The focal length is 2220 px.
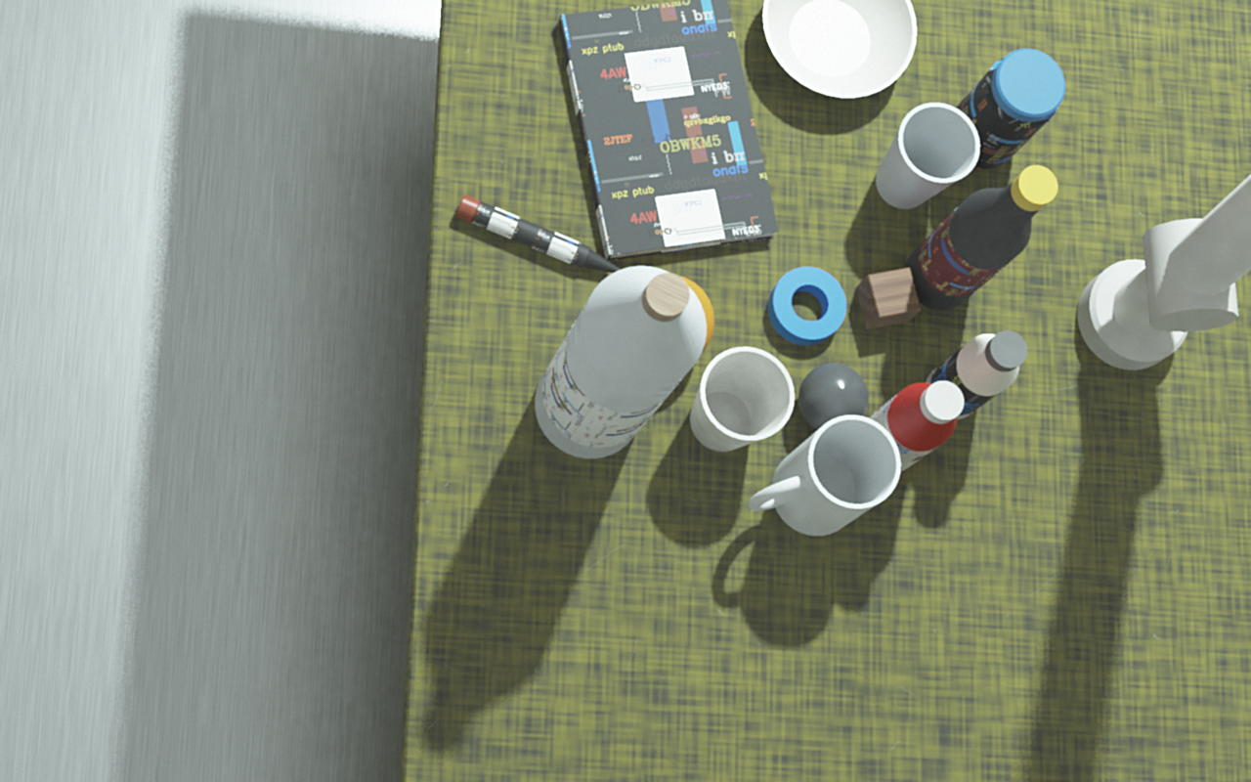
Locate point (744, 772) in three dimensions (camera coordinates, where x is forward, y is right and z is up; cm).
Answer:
(173.2, 9.3, -29.8)

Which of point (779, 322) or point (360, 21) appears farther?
point (360, 21)

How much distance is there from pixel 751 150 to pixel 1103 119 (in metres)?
0.327

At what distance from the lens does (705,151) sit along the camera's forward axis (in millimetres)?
1837

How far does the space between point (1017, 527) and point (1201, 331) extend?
0.813ft

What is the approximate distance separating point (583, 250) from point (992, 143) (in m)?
0.353

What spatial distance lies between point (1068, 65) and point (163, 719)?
1.139 metres

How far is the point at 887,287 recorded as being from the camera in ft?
5.959

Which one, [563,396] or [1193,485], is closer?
[563,396]

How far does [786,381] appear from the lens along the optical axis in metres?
1.726

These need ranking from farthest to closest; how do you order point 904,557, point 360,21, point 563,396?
point 360,21, point 904,557, point 563,396

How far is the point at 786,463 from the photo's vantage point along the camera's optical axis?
176.1 cm

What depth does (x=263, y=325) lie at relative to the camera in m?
2.444

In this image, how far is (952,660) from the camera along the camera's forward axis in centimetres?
178.7

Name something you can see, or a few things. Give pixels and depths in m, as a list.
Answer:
- bottle [982,368]: 1.733 m
- cup [741,399]: 1.802 m

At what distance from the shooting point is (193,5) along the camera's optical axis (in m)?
2.521

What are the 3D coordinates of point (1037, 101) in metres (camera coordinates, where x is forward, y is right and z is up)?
(1.786, 0.332, 0.233)

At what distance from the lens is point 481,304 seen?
178.6 cm
